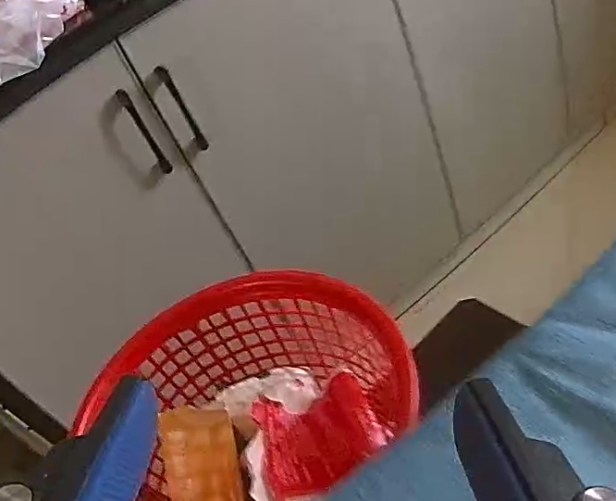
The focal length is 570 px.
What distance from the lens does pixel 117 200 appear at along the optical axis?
70.0 cm

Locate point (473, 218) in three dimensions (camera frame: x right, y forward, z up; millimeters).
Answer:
(336, 1121, 65)

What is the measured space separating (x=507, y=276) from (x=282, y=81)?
2.041 ft

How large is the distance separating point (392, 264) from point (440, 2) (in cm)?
47.6

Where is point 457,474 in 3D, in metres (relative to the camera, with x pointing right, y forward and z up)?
(0.045, 0.157, -0.067)

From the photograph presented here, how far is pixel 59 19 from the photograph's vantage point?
21.90 inches

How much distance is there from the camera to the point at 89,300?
738 millimetres

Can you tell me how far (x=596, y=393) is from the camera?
156 millimetres

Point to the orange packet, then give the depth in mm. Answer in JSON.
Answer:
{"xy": [206, 488], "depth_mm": 317}

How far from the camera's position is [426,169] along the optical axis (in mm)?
984

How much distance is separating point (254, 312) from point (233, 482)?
0.111m

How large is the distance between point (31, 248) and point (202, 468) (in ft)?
1.531

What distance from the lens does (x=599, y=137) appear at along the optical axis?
125.5 centimetres

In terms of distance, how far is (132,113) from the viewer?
651 millimetres

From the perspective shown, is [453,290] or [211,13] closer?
[211,13]

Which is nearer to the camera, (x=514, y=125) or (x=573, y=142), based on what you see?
(x=514, y=125)

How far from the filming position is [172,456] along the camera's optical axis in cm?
32.0

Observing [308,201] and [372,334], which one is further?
[308,201]
